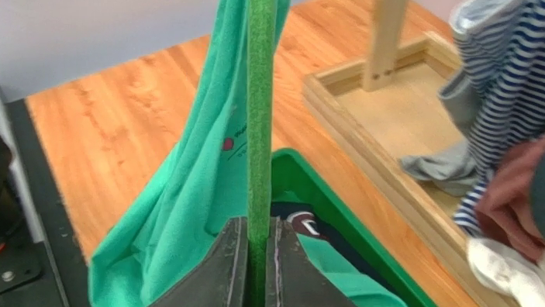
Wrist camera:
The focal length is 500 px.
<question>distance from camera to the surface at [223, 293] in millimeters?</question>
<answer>87 millimetres.</answer>
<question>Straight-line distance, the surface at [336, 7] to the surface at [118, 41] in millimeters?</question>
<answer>405 millimetres.</answer>
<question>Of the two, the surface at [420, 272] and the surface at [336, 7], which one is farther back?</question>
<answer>The surface at [336, 7].</answer>
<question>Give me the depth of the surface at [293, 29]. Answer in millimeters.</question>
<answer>906 millimetres.</answer>
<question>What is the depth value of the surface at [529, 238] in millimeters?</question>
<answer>474 millimetres.</answer>
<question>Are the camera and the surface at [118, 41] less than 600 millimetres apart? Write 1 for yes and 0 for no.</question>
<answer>0</answer>
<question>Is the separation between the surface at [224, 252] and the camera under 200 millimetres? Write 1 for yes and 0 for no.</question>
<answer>1</answer>
